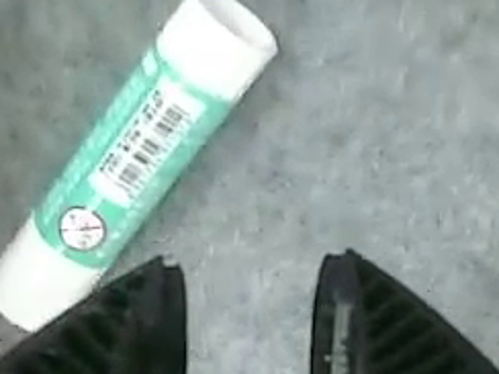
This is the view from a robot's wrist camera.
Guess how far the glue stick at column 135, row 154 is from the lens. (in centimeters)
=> 17.9 centimeters
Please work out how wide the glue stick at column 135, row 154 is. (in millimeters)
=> 19 millimeters
